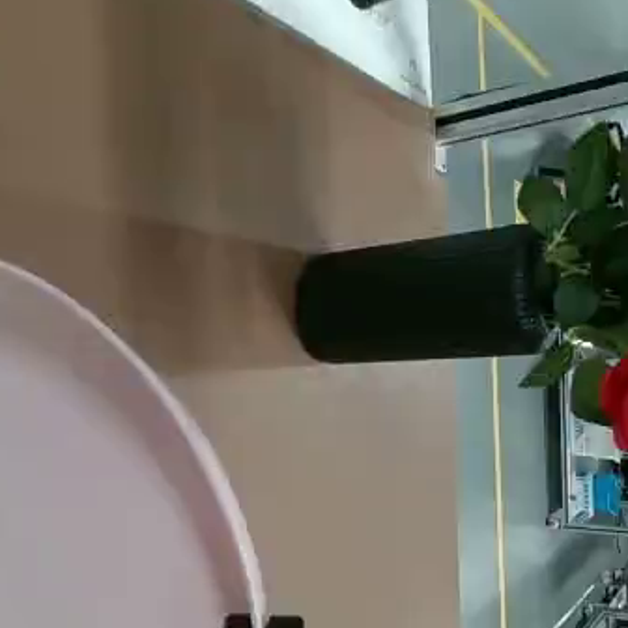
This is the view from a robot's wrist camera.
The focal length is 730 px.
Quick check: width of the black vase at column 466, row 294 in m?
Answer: about 0.088 meters
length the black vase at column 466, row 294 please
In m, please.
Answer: about 0.196 meters
